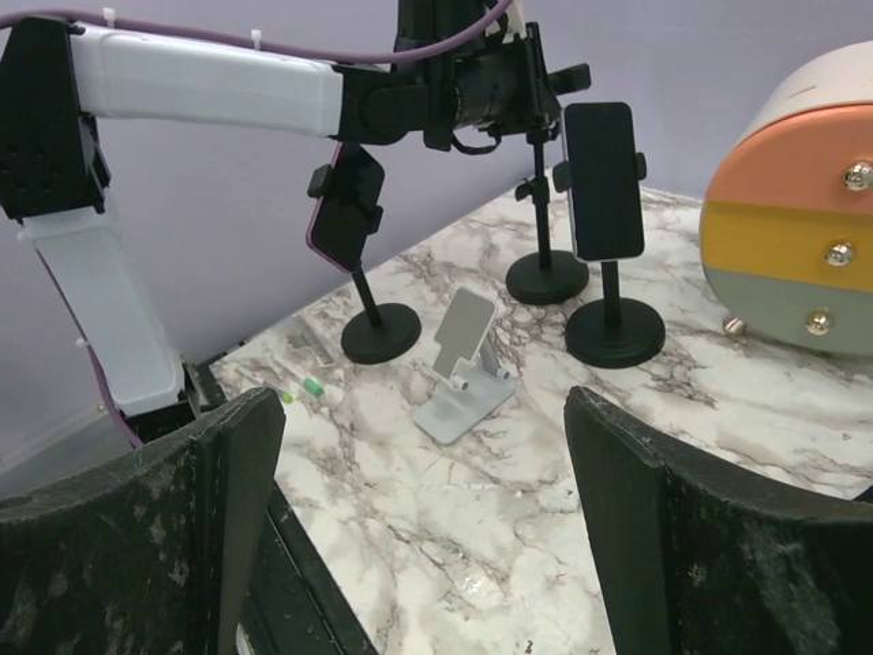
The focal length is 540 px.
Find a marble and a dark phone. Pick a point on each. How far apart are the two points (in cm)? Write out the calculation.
Marble: pixel (453, 546), depth: about 47.3 cm
Dark phone: pixel (598, 128), depth: about 48.7 cm
Difference across the image: about 39.9 cm
Depth difference = 48.7 - 47.3 = 1.4 cm
Straight-line distance = sqrt(difference across the image^2 + depth difference^2) = sqrt(39.9^2 + 1.4^2) = 39.9 cm
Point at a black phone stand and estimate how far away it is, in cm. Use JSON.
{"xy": [547, 276], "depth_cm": 72.1}
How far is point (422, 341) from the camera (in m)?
0.706
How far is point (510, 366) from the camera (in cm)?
63.2
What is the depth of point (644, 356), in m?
0.583
